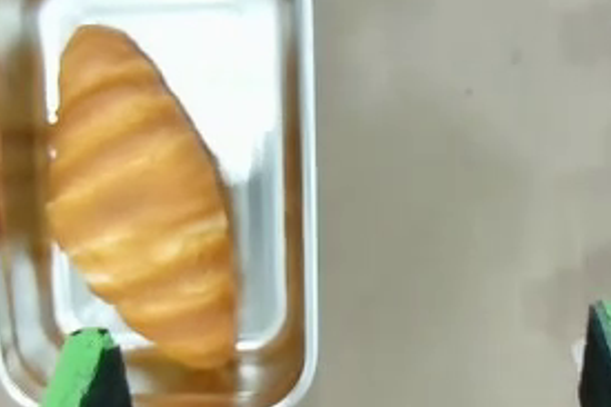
Before I do anything, I need to know how wide the bread is.
(A) 14.0 centimeters
(B) 6.7 centimeters
(C) 29.2 centimeters
Answer: (B)
length the bread please
(A) 57.6 centimeters
(B) 13.6 centimeters
(C) 6.6 centimeters
(D) 28.0 centimeters
Answer: (B)
